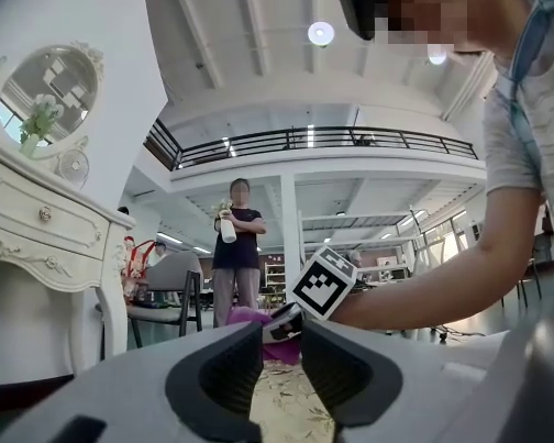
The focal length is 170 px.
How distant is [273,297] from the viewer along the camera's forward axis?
411.3 centimetres

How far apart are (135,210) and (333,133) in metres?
4.726

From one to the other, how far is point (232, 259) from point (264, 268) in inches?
151.12

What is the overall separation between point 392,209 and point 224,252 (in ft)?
15.503

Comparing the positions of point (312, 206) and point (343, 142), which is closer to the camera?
point (343, 142)

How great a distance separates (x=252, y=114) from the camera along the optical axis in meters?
3.730

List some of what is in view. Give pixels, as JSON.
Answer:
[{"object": "cloth", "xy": [250, 318]}, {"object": "seat", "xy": [291, 424]}]

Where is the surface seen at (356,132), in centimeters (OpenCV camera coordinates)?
(164.0, -189.9, 311.9)

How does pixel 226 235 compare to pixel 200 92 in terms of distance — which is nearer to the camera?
pixel 226 235

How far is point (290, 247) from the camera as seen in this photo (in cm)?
234.4

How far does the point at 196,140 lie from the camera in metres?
4.134

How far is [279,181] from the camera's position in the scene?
2.926m

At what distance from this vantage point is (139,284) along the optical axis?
2.185ft

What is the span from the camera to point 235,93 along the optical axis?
12.172ft

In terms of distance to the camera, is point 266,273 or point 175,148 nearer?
point 175,148

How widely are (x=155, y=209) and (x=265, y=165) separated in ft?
10.577

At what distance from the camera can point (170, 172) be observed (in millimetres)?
3108

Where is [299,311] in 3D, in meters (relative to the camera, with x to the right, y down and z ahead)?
(0.032, 0.127, 0.212)
